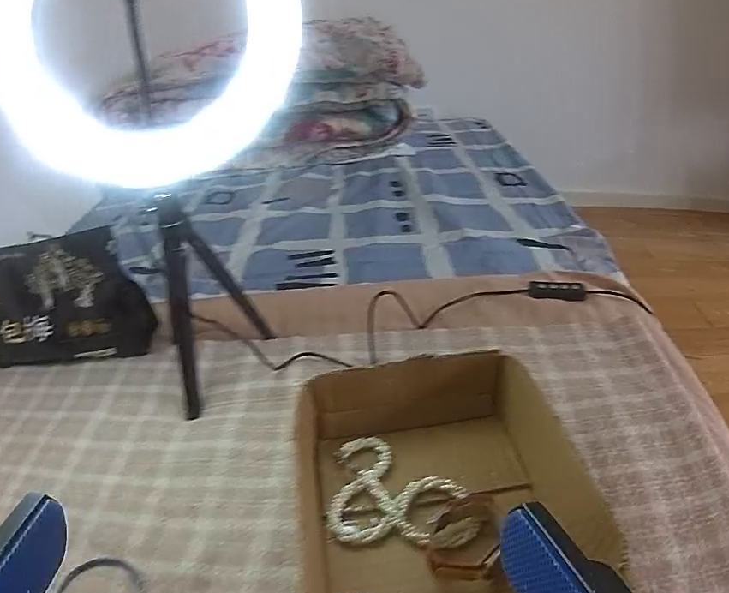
Which one's further back, point (x=245, y=284) or point (x=345, y=393)?
Answer: Between point (x=245, y=284) and point (x=345, y=393), the one lying at greater depth is point (x=245, y=284).
Which one's further back, point (x=95, y=1) or point (x=667, y=428)?
Answer: Between point (x=95, y=1) and point (x=667, y=428), the one lying at greater depth is point (x=95, y=1).
Which one's further back, point (x=73, y=440) or point (x=364, y=260)?
Answer: Between point (x=73, y=440) and point (x=364, y=260), the one lying at greater depth is point (x=364, y=260).
From where this photo was taken, how far away is point (x=625, y=136)?
Answer: The camera is separated from point (x=625, y=136) by 1.593 metres.
How far does point (x=667, y=428) sit from point (x=345, y=393)?
Answer: Point (x=345, y=393) and point (x=667, y=428) sit about 0.281 metres from each other.
